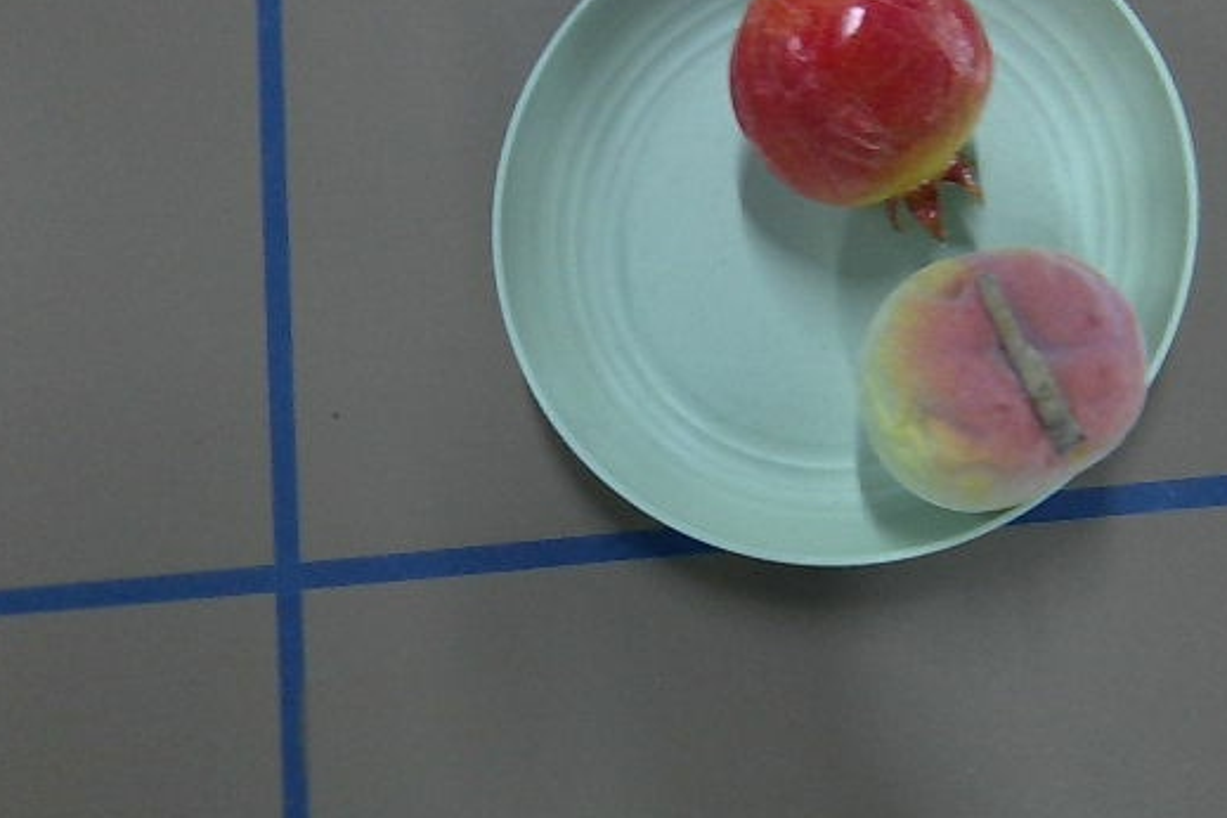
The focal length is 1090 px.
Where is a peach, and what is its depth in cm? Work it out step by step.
Location: (1003, 365)
Opposite edges: (861, 404), (1142, 351)
Apparent size = √((1142 − 861)² + (404 − 351)²) = 286 px
Actual size ≈ 8.1 cm
Distance from the camera = focal length × actual size ÷ apparent size = 1090 × 8.1 ÷ 286 = 30.9 cm
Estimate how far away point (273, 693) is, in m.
0.399
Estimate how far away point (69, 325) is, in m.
0.418
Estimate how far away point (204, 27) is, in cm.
42.0
